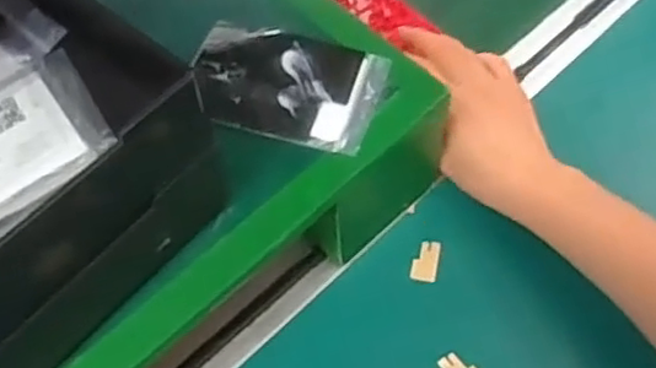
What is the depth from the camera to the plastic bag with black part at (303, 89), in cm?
44.0
